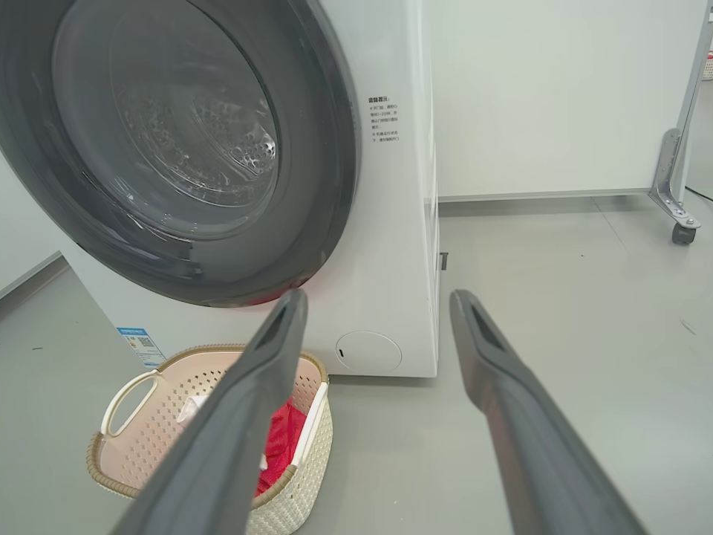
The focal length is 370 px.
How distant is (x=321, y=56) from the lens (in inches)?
12.02

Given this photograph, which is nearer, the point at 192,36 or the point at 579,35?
the point at 192,36

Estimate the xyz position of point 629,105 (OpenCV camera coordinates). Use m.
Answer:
(0.609, -0.364, 0.789)

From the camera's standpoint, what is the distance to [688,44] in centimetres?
69.2

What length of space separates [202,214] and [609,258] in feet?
2.771

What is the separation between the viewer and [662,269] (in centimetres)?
75.4

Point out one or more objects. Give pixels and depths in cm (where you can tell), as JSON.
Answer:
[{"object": "door", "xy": [327, 170], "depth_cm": 36.2}, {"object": "basket", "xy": [133, 386]}]

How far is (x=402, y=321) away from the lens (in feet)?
1.688

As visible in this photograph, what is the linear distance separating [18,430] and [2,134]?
570mm

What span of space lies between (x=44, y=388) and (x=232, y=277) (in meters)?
0.616

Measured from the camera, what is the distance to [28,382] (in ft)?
2.532

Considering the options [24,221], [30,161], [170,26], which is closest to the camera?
[170,26]

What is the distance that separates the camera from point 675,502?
410 millimetres

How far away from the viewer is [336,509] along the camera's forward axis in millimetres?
465

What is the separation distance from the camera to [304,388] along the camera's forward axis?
1.785 ft

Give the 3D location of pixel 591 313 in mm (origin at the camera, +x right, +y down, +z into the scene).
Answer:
(446, 87, 686)

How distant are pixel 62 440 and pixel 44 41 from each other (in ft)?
2.069

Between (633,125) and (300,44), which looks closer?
(300,44)
